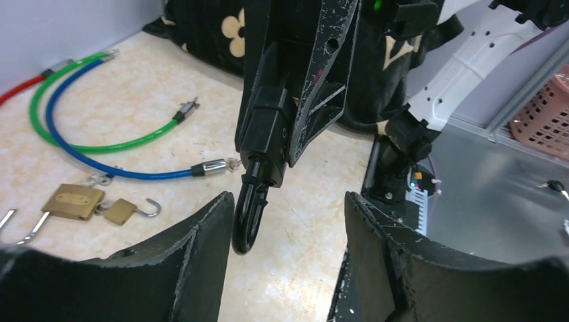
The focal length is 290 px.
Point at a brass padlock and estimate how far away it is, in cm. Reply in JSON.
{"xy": [74, 200], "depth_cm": 43.7}
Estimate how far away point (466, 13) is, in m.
0.656
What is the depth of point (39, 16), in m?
0.589
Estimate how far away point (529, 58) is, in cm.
65.8
